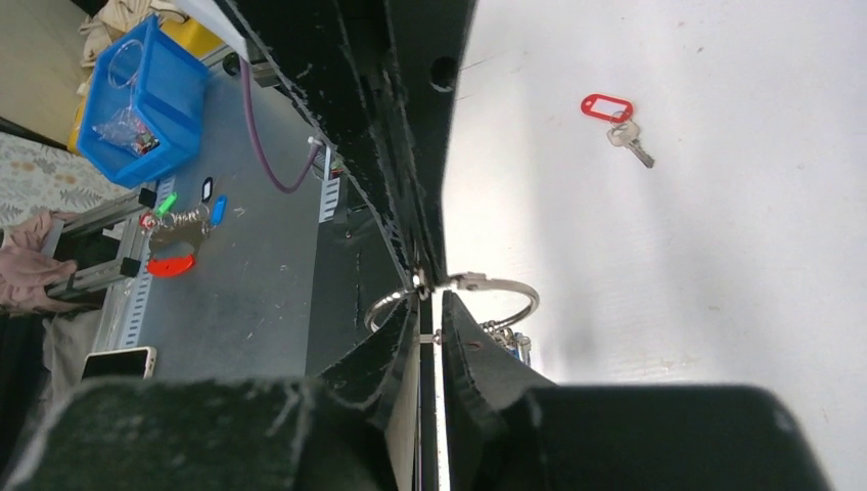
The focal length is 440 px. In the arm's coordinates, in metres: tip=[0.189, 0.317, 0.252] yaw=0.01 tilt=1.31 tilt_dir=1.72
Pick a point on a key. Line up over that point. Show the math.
Key: pixel (624, 132)
Spot straight below the gripper: (575, 374)
Offset right in the picture: about 0.068 m
Offset up in the picture: about 0.202 m
Picture right, in the arm's axes = (cos(yaw), sin(yaw)) = (cos(0.01), sin(0.01)) = (1.000, 0.010)
Picture up, in the arm's axes = (-sin(yaw), cos(yaw)) = (-0.010, 1.000)
Move = offset right * picture right + offset up * picture up = 0.068 * (1.000, 0.010) + 0.202 * (-0.010, 1.000) = (0.066, 0.203) m
New position = tip + move = (0.189, 0.317) + (0.066, 0.203) = (0.255, 0.520) m
Distance to move = sqrt(0.066^2 + 0.203^2) = 0.213 m
Lined up before moving (within 0.02 m)? 0.213 >= 0.02, so no
